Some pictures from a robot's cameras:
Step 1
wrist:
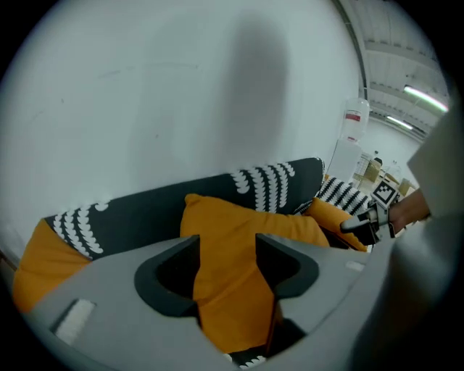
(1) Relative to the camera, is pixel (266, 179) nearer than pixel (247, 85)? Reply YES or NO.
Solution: NO
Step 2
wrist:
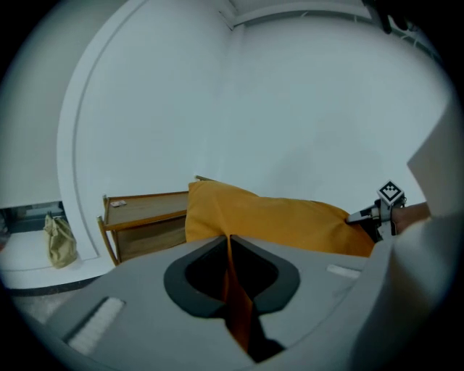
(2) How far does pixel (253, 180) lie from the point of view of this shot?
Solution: around 0.806 meters
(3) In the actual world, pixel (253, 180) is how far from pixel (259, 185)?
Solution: around 0.066 meters
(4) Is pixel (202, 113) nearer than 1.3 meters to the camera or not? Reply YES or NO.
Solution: YES
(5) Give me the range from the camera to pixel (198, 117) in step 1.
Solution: around 0.241 meters
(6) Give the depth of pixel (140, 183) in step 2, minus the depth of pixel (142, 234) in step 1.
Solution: 0.345 meters
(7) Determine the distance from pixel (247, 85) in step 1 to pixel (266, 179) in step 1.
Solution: around 0.313 meters
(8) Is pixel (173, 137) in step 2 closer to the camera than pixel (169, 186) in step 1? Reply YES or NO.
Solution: NO
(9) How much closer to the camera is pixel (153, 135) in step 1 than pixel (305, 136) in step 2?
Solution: 0.374 meters
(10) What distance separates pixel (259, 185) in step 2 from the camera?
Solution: around 0.784 meters
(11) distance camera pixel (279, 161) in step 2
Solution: around 0.689 meters
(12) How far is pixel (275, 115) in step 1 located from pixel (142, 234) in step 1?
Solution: around 0.562 meters
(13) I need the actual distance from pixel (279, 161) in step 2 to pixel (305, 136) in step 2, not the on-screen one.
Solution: around 0.231 meters
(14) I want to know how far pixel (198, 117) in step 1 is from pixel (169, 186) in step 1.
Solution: around 0.195 meters
